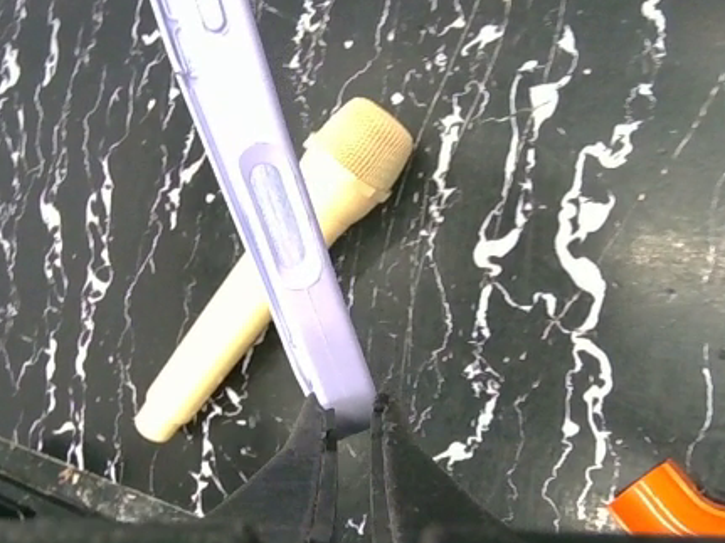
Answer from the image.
1. Nearer to camera: the spot at pixel (653, 330), or the spot at pixel (91, 207)?
spot at pixel (653, 330)
2. How far is the spot at pixel (295, 323) from where the picture was taken, in centimetres? No need to be exact. Digits only.
12
3. Estimate depth: the spot at pixel (185, 313). (in centimetres) No need to be exact. Digits only.
42
4. How far back from the lens is the spot at pixel (194, 431), in centimetres? No need to be exact. Digits only.
40
